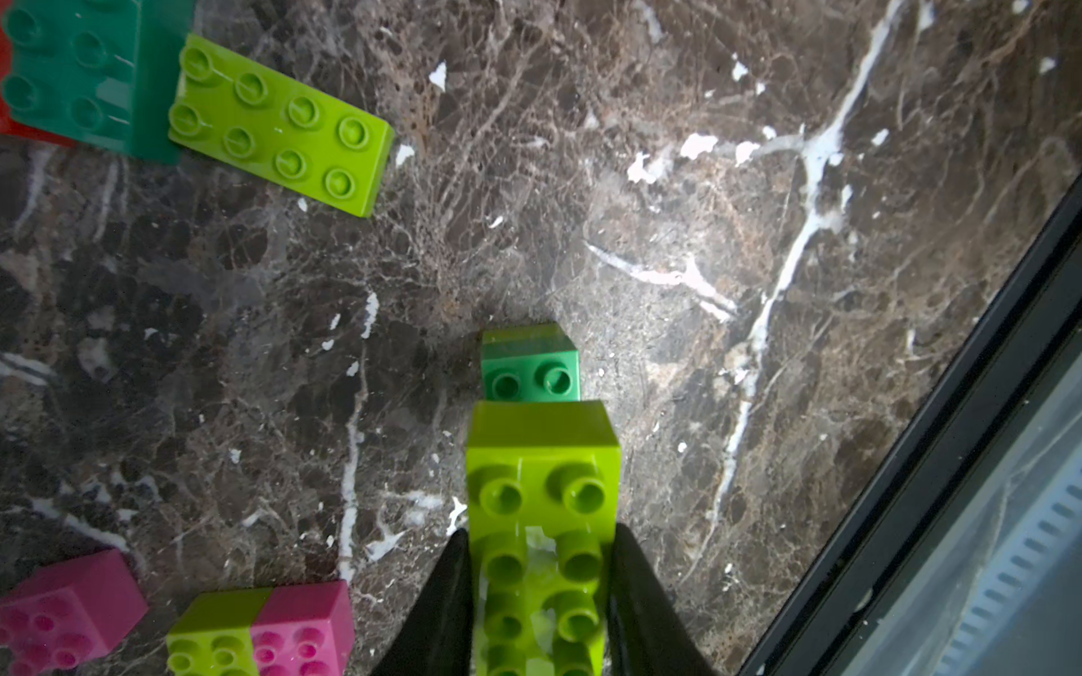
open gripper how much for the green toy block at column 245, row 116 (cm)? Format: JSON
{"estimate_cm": 3.2}

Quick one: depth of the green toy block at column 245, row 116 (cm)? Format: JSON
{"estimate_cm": 12.3}

